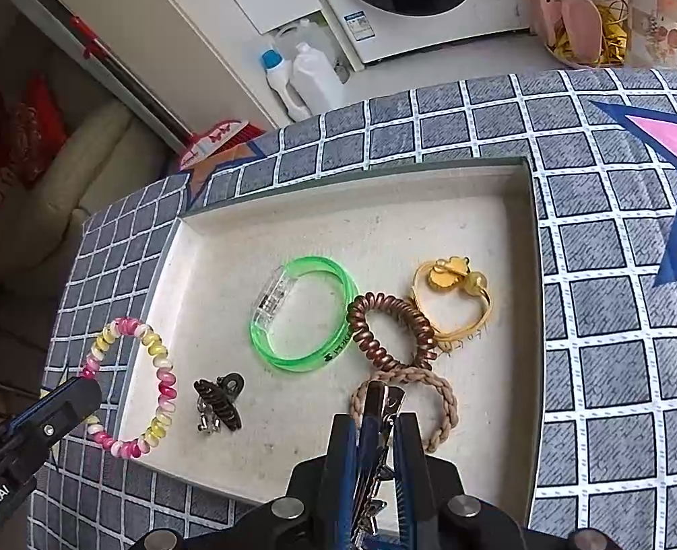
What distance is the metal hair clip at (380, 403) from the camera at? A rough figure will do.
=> 12 cm
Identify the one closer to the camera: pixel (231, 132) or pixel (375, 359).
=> pixel (375, 359)
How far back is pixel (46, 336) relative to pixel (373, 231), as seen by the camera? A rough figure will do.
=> 122 cm
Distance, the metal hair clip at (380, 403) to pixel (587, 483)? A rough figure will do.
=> 14 cm
